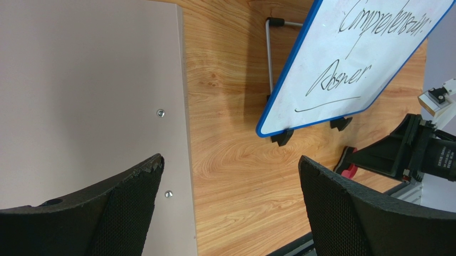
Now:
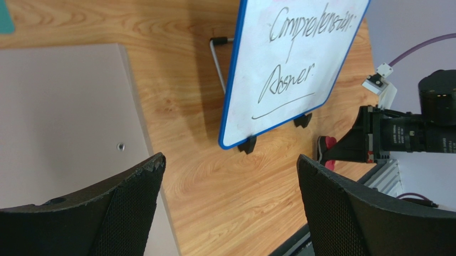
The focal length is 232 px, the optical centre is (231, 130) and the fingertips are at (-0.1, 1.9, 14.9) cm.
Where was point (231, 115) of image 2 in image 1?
[277, 103]
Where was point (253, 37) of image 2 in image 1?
[324, 24]
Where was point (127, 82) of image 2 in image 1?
[178, 46]
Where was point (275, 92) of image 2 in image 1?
[325, 88]
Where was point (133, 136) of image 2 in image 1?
[174, 104]
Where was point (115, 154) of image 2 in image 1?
[153, 121]
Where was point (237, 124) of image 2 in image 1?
[279, 114]
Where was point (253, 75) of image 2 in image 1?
[310, 65]
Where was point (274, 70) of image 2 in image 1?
[331, 65]
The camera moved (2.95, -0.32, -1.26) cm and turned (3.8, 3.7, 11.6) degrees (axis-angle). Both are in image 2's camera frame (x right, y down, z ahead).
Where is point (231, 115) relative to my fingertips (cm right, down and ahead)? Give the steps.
Same point in image 1: (277, 103)
Lens distortion: small
With the camera's turn undone = (277, 103) rotated by (-3.8, -3.7, -11.6) degrees = (257, 112)
Shift in x = 257 - 231 = 26 px
Pixels from centre = 257 - 231 = 26 px
Depth = (focal length · move right - pixels from centre · move ahead) / shift = (232 · 2.95 - 26 · (-1.26)) / 26 = (684.4 - (-32.76)) / 26 = 717.16 / 26 = 27.6 cm
Right of the camera = (x - centre x) · depth / focal length = (231 - 231) · 27.6 / 232 = 0.0 cm
Down from the camera = (y - centre y) · depth / focal length = (115 - 130) · 27.6 / 232 = -1.8 cm
From the fingertips = (right, down, depth) - fingertips = (0.0, -1.8, 27.6) - (-0.1, 1.9, 14.9) = (0.1, -3.7, 12.7) cm
Between the fingers? no
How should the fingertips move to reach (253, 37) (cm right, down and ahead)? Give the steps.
Same point in image 1: (324, 24)
Lens distortion: small
With the camera's turn undone = (324, 24) rotated by (-3.8, -3.7, -11.6) degrees = (284, 30)
Shift in x = 284 - 253 = 31 px
Pixels from centre = 284 - 231 = 53 px
Depth = (focal length · move right - pixels from centre · move ahead) / shift = (232 · 2.95 - 53 · (-1.26)) / 31 = (684.4 - (-66.78)) / 31 = 751.18 / 31 = 24.2 cm
Right of the camera = (x - centre x) · depth / focal length = (253 - 231) · 24.2 / 232 = 2.3 cm
Down from the camera = (y - centre y) · depth / focal length = (37 - 130) · 24.2 / 232 = -9.7 cm
From the fingertips = (right, down, depth) - fingertips = (2.3, -9.7, 24.2) - (-0.1, 1.9, 14.9) = (2.4, -11.6, 9.3) cm
Between the fingers? no
